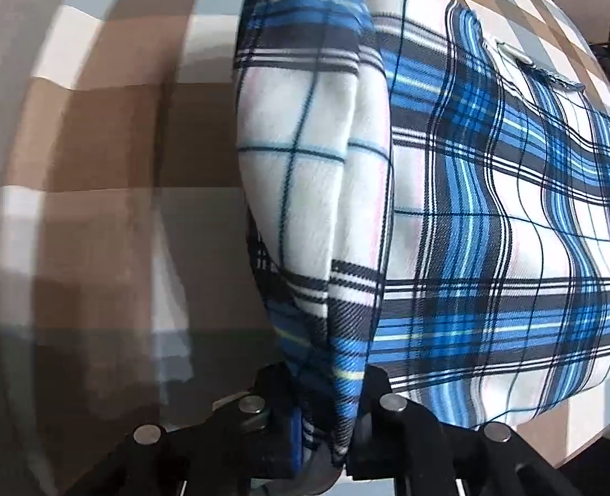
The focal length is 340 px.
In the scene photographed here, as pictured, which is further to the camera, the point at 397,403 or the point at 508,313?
the point at 508,313

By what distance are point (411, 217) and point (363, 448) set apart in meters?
0.092

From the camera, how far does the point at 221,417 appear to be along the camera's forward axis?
7.2 centimetres

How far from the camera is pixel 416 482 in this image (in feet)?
0.161

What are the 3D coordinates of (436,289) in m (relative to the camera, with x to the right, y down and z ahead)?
(0.055, 0.017, 0.133)

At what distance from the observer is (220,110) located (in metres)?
0.137

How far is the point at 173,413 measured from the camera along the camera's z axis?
0.358ft

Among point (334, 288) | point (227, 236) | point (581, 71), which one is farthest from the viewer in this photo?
point (581, 71)

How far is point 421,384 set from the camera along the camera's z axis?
0.124 metres

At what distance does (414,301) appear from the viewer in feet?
0.430

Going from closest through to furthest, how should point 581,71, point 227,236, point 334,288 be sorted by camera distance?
point 334,288, point 227,236, point 581,71

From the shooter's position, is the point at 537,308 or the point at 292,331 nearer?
the point at 292,331

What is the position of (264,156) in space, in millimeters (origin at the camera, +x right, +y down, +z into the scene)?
(-9, -20, 72)

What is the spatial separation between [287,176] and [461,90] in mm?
132

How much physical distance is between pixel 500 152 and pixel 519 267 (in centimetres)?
6.4

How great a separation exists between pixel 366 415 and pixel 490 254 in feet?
0.323

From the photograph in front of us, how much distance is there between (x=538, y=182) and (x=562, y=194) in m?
0.028

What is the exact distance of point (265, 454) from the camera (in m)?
0.066

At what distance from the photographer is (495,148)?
156 mm

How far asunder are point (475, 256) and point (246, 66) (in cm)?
11.8

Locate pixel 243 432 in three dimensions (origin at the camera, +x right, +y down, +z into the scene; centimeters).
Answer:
(-1.4, 4.2, 6.8)

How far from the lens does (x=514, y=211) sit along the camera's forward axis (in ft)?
0.480

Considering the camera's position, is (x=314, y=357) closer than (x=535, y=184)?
Yes
